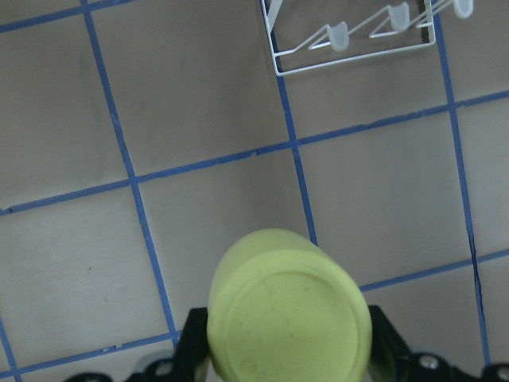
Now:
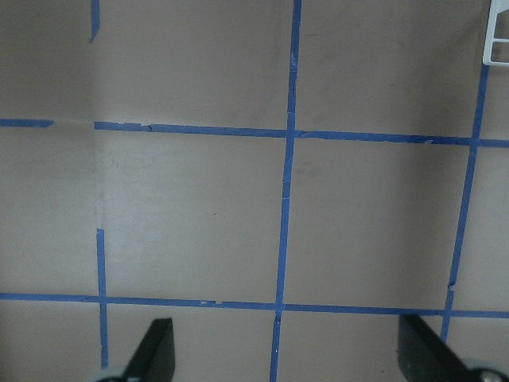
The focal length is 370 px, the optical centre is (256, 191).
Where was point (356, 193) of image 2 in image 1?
[208, 215]
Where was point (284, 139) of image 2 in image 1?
[129, 187]
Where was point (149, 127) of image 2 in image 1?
[10, 210]
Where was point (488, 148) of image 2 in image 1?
[308, 145]
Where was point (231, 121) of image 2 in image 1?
[78, 184]
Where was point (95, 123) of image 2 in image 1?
out of view
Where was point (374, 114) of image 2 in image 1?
[199, 144]
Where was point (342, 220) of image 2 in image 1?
[203, 242]
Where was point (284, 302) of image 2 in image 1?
[176, 329]
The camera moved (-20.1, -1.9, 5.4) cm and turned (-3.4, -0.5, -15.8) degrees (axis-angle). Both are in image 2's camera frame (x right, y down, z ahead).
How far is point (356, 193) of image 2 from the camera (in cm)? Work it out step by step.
In image 1: (208, 215)
Lens distortion: small
Corrected for the turn = (208, 215) rotated by (3.4, 0.5, 15.8) degrees = (210, 180)
Parallax in x = 210 - 356 = -146 px
Pixels from centre = 210 - 256 = -46 px
Depth = (focal length · move right - pixels from centre · move ahead) / parallax = (370 · (-20.1) - (-46) · 5.4) / (-146) = (-7437 - (-248.4)) / (-146) = -7188.6 / (-146) = 49.2 cm
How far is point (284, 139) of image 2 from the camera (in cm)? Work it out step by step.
In image 1: (129, 187)
Lens distortion: small
Corrected for the turn = (129, 187) rotated by (3.4, 0.5, 15.8) degrees = (141, 131)
Parallax in x = 141 - 284 = -143 px
Pixels from centre = 141 - 256 = -115 px
Depth = (focal length · move right - pixels from centre · move ahead) / parallax = (370 · (-20.1) - (-115) · 5.4) / (-143) = (-7437 - (-621)) / (-143) = -6816 / (-143) = 47.7 cm
